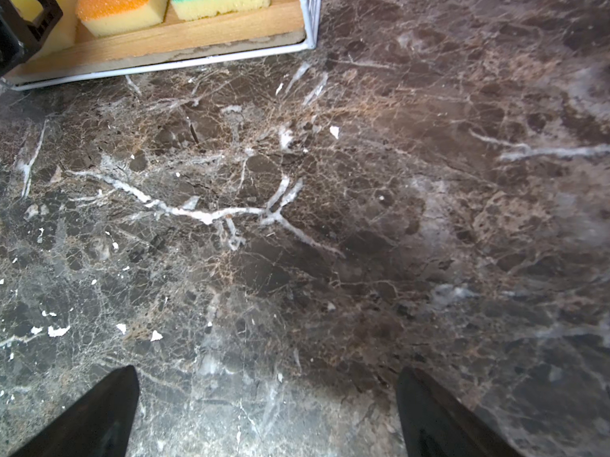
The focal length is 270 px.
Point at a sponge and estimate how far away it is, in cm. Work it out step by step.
Pixel: (119, 6)
Endpoints: (77, 8), (165, 8)
Apparent size = 165 - 77 = 88 px
Actual size: about 7.0 cm
Distance from the camera = focal length * actual size / apparent size = 270 * 7.0 / 88 = 21.5 cm
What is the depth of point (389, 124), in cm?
15.6
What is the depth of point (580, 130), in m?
0.13
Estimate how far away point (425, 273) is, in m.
0.14
